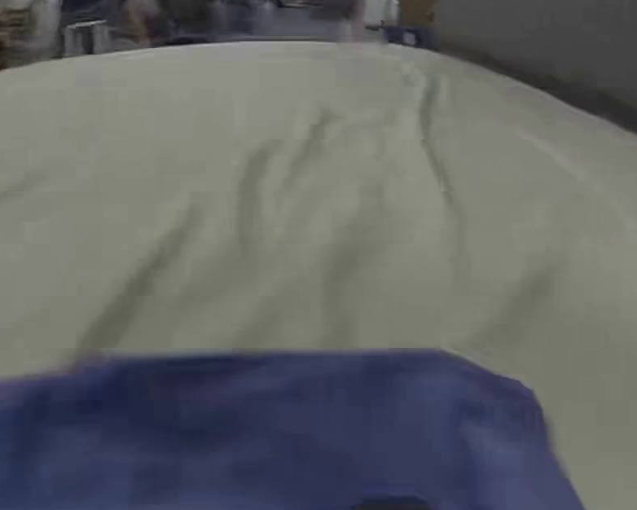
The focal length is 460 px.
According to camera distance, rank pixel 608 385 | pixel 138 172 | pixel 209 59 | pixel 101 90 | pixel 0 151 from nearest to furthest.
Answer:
pixel 608 385 → pixel 138 172 → pixel 0 151 → pixel 101 90 → pixel 209 59

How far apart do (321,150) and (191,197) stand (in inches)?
6.31

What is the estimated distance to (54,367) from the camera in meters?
0.209

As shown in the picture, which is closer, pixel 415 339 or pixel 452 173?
pixel 415 339

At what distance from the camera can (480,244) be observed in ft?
1.057

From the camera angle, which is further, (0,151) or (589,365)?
(0,151)

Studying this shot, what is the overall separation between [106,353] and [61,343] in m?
0.030

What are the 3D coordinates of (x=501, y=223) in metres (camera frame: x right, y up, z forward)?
(0.147, 0.027, 0.356)

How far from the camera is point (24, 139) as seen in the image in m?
0.521

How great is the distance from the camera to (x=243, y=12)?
5.547m

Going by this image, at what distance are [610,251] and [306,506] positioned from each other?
32.5 cm

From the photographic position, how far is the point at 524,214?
14.71 inches

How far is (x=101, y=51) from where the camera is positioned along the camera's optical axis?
3639mm

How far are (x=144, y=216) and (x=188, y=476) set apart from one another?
0.251 m

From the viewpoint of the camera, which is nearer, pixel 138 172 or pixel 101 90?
pixel 138 172

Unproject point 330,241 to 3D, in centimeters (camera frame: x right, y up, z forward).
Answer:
(0.8, 0.9, 31.7)

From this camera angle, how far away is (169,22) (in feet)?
12.461

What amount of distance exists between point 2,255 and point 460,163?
432mm

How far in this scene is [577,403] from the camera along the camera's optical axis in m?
0.197

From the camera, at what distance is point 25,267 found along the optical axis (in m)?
0.283

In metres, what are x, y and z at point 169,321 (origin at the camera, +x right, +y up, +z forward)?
(-0.081, -0.034, 0.242)

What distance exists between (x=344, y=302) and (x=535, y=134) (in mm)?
502

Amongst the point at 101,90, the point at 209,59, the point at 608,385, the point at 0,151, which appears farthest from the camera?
the point at 209,59
